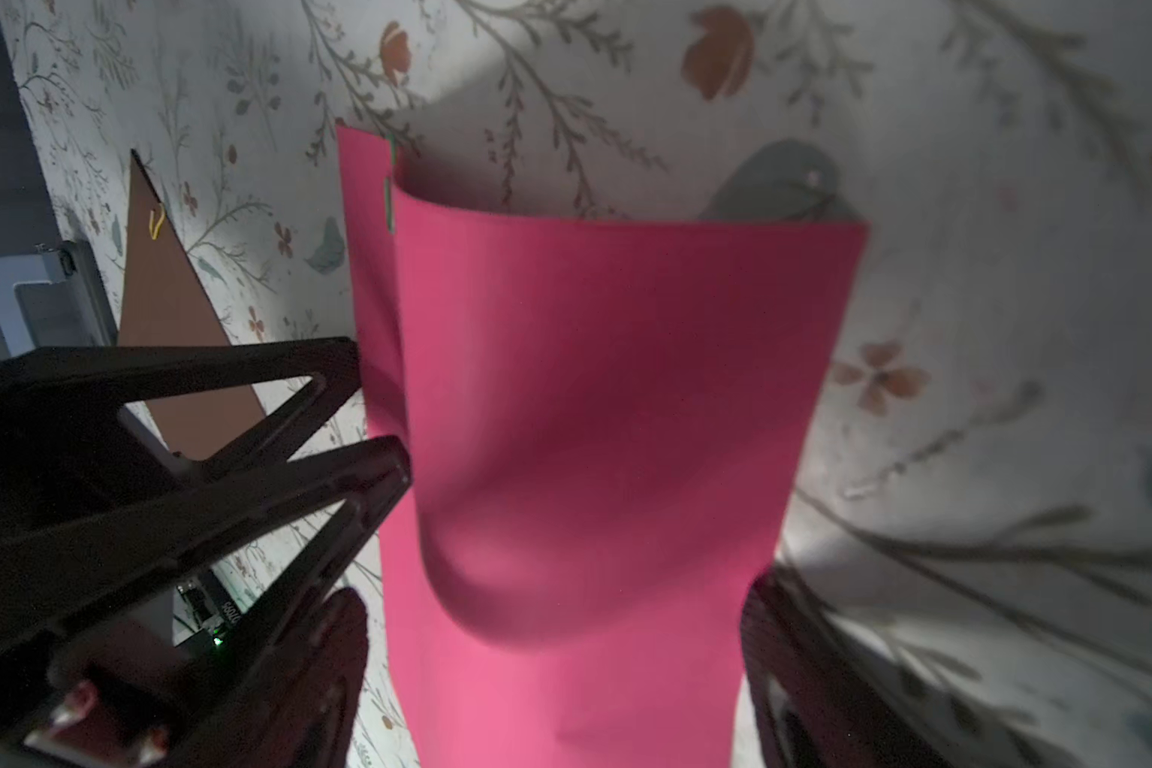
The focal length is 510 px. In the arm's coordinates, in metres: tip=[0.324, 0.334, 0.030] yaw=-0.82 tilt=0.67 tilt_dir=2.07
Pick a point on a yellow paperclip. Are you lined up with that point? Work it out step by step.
Yellow paperclip: pixel (155, 222)
Where the gripper would land, going straight down: (577, 605)
Gap right in the image ≈ -0.273 m
Gap up in the image ≈ 0.048 m
Image right, in the arm's axes = (cos(yaw), sin(yaw)) = (cos(-0.82), sin(-0.82)) = (0.682, -0.731)
Image up, in the arm's axes = (-sin(yaw), cos(yaw)) = (0.731, 0.682)
Move = gap right * image right + gap up * image up = -0.273 * (0.682, -0.731) + 0.048 * (0.731, 0.682) = (-0.151, 0.232) m
Target = tip + move = (0.324, 0.334) + (-0.151, 0.232) = (0.173, 0.566) m
Length of the move = sqrt((-0.151)^2 + 0.232^2) = 0.277 m
Lined up (within 0.02 m)? 0.277 >= 0.02, so no
